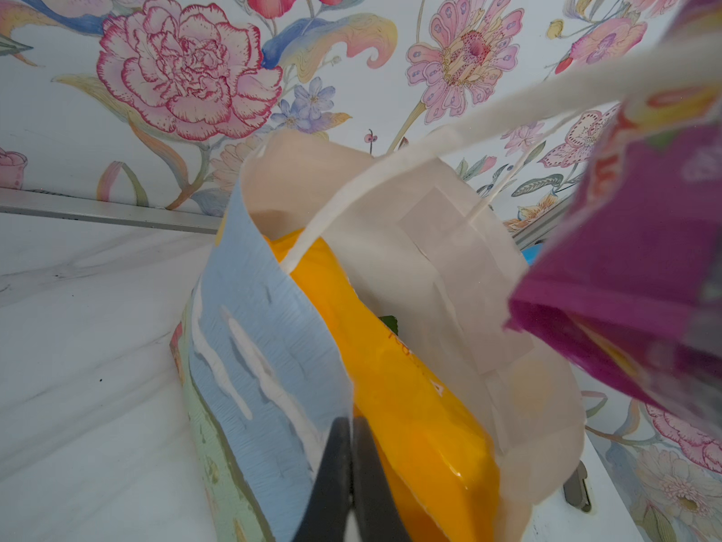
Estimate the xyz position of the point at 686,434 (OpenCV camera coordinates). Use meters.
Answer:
(0.579, 0.273, 0.570)

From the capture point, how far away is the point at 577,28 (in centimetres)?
37.6

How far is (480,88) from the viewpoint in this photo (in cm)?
40.9

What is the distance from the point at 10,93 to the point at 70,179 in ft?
0.298

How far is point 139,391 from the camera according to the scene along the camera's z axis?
271mm

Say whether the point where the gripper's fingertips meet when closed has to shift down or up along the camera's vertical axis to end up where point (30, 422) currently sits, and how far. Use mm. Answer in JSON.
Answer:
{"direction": "down", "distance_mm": 60}

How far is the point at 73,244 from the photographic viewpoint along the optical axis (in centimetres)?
29.9

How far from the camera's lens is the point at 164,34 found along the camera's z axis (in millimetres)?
255

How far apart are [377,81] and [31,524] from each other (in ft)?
1.545

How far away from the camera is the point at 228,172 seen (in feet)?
1.265

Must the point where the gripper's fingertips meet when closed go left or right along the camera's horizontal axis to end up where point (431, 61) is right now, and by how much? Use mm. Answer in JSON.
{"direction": "right", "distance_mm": 87}

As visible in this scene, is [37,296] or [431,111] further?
[431,111]

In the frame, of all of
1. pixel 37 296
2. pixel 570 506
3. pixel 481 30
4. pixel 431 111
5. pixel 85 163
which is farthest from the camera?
pixel 570 506

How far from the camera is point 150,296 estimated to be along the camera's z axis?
315 mm

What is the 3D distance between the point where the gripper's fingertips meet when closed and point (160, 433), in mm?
258

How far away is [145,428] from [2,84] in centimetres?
29.9

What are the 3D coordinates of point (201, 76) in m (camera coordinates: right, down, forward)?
(-0.157, -0.179, 0.290)

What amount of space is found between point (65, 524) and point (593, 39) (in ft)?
2.293

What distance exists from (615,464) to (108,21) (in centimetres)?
100.5

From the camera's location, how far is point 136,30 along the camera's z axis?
246 millimetres

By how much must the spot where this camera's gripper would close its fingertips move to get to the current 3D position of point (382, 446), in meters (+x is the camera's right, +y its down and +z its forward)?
(0.014, 0.026, 0.046)

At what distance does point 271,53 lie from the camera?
0.969 feet

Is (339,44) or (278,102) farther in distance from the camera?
(278,102)

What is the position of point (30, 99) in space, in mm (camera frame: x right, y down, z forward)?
(-295, -143, 258)

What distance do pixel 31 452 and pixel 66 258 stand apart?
0.162 m

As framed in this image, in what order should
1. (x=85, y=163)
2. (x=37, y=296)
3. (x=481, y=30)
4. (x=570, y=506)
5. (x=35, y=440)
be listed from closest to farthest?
(x=35, y=440) < (x=37, y=296) < (x=85, y=163) < (x=481, y=30) < (x=570, y=506)

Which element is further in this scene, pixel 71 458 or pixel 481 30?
pixel 481 30
